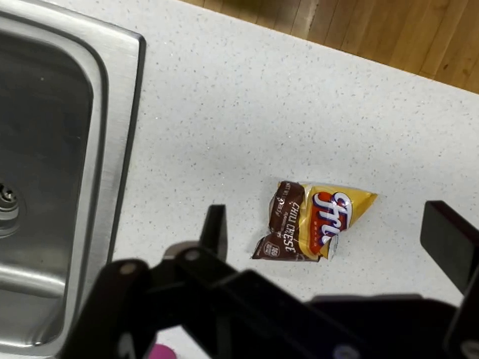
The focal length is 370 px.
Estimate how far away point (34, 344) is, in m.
0.493
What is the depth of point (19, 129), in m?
0.531
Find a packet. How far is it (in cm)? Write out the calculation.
Pixel: (315, 210)
Edges: (311, 260), (318, 184)
Size in pixels = √((318 − 311)² + (260 − 184)²) = 76 px
True size ≈ 9.1 cm
Depth = focal length × true size / size in pixels = 370 × 9.1 / 76 = 44.3 cm
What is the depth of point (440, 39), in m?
1.188
